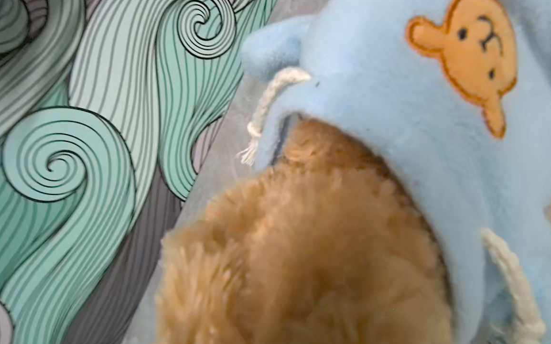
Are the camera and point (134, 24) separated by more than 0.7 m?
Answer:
Nope.
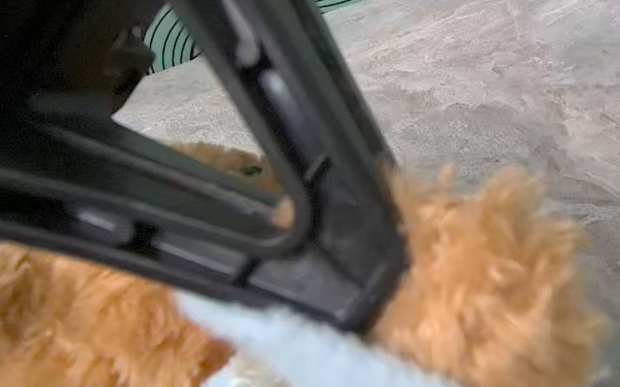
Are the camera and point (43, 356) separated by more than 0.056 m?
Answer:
Yep.
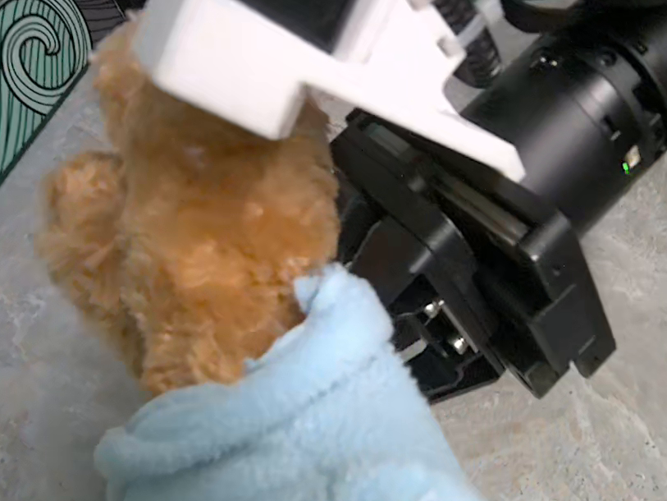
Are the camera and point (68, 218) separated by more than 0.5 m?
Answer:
Nope.
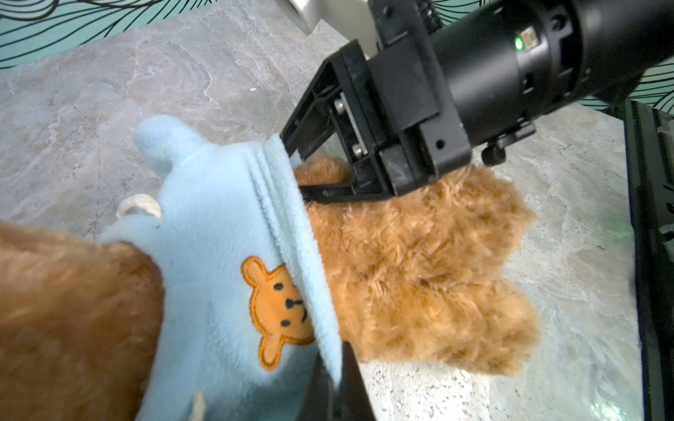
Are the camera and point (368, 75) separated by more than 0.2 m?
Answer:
Nope.
